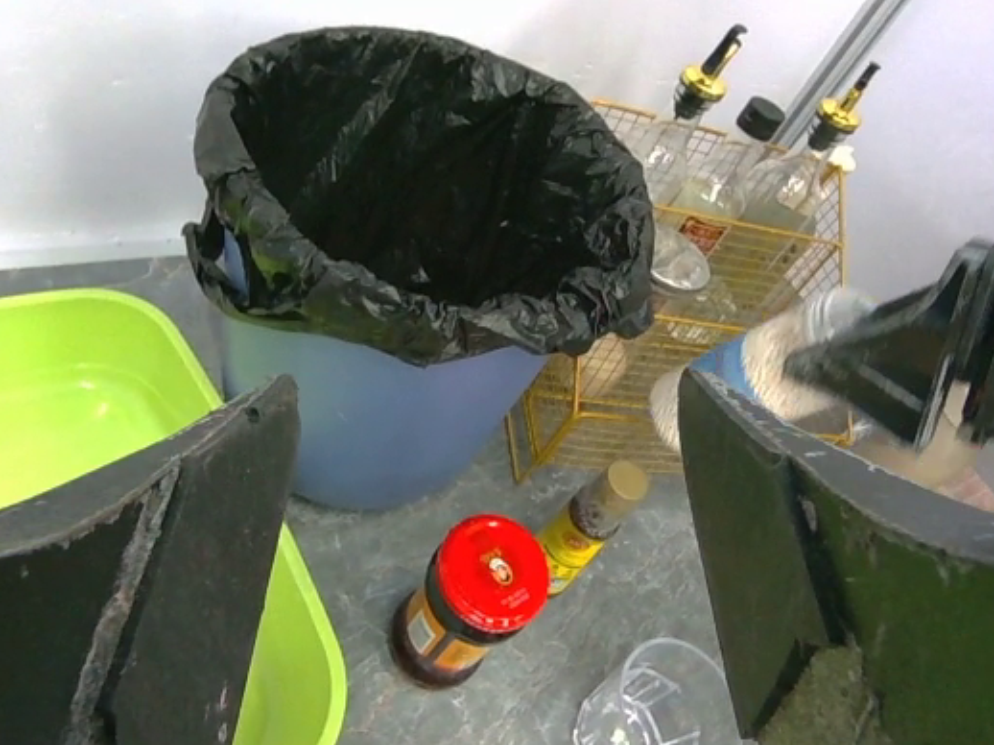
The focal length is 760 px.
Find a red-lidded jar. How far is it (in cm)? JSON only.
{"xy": [482, 592], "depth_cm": 41.2}
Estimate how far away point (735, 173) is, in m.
0.619
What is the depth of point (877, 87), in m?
0.882
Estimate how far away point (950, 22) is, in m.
0.805
